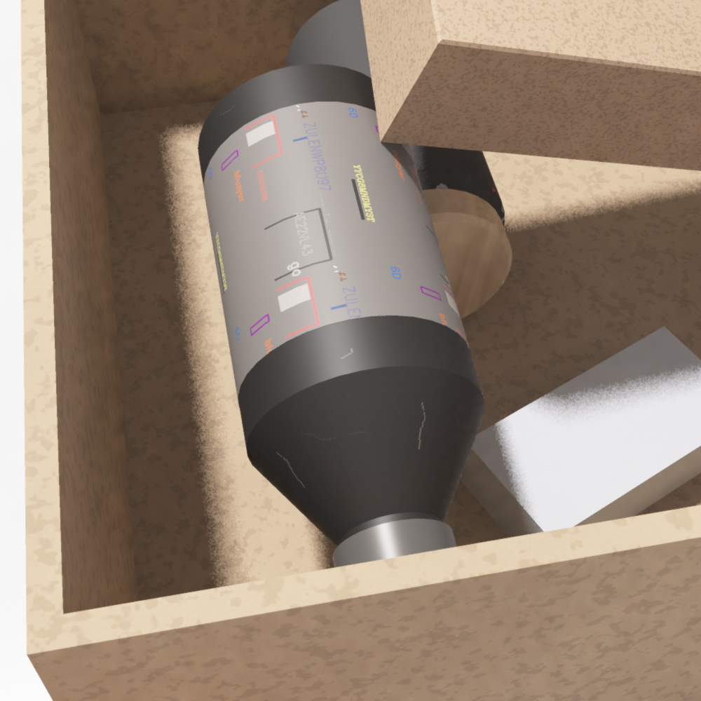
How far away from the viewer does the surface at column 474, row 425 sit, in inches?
11.2 in.

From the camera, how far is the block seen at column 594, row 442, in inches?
13.6 in.

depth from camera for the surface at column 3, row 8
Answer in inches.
20.7 in.

